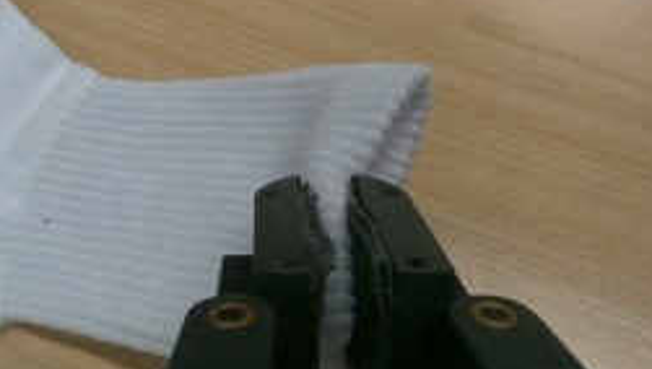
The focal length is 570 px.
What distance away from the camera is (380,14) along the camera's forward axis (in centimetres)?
18.6

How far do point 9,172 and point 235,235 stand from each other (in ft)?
0.277

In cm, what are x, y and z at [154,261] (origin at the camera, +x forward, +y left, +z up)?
(12.5, 3.9, -1.7)

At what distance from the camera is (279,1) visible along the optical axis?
0.619ft

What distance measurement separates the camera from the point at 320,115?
0.119m

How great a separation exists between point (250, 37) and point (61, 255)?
9.0 centimetres

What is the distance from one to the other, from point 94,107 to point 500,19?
5.08 inches

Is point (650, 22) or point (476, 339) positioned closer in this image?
point (476, 339)

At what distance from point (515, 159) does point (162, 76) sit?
10.9cm

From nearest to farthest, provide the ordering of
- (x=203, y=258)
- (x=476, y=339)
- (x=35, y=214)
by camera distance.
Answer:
1. (x=476, y=339)
2. (x=203, y=258)
3. (x=35, y=214)

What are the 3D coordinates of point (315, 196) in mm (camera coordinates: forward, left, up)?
(103, 2, -2)

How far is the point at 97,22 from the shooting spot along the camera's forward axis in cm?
18.6

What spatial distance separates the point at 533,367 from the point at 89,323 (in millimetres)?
97

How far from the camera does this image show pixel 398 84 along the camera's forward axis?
0.384ft

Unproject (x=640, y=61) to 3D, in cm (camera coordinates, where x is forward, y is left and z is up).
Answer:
(17.8, -9.4, 3.7)

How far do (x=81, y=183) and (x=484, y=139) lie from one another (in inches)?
4.48

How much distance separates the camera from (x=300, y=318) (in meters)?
0.075

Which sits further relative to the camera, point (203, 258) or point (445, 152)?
point (445, 152)

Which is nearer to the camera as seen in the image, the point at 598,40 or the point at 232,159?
the point at 232,159

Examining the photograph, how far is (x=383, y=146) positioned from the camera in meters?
0.115

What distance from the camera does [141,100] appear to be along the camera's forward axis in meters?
0.159

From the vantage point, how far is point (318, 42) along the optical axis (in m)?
0.181

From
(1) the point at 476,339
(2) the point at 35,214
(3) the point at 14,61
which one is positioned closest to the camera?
(1) the point at 476,339
